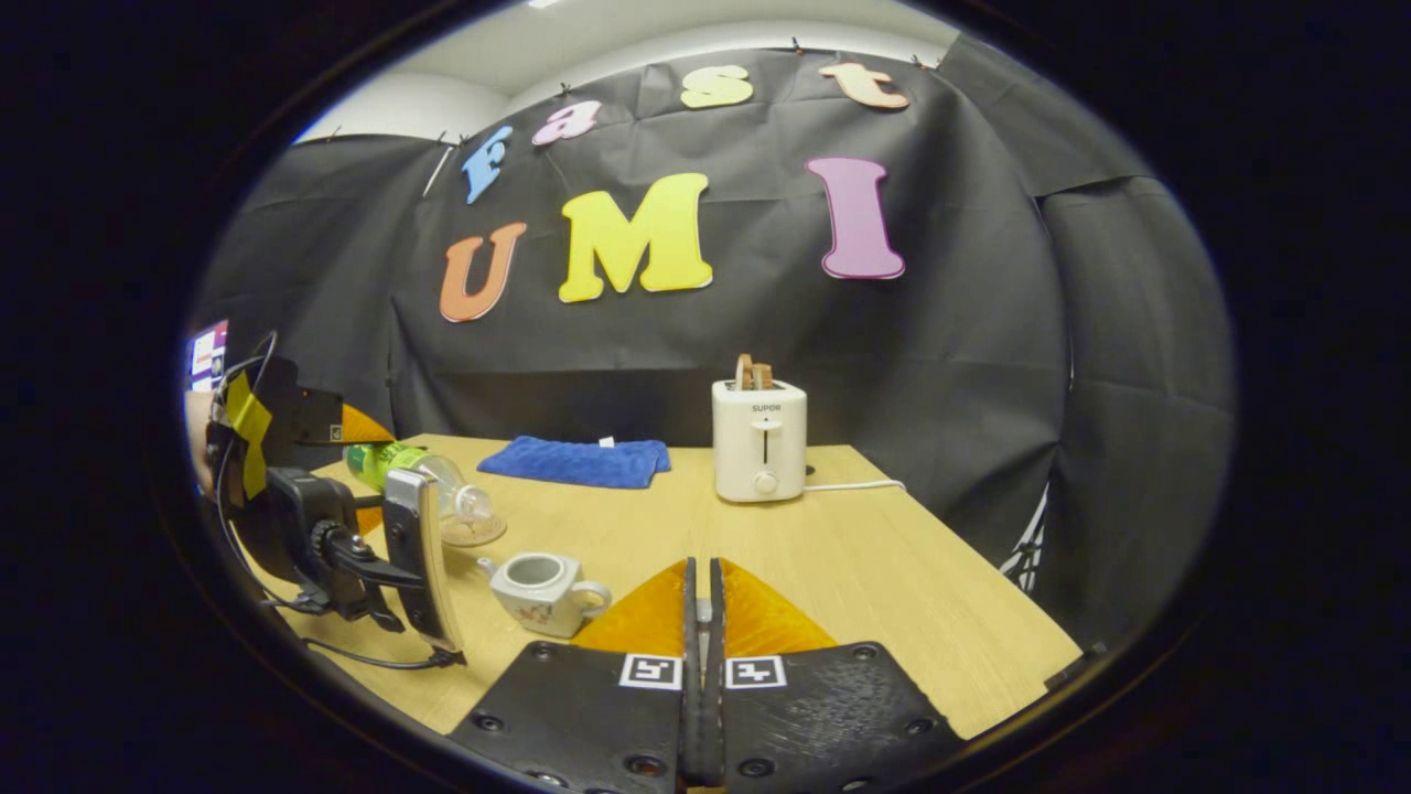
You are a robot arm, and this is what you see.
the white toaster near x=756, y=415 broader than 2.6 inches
yes
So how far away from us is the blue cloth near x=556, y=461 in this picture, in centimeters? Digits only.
63.1
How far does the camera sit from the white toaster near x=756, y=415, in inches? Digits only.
18.0
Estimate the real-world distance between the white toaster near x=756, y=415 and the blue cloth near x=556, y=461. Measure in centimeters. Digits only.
38.9
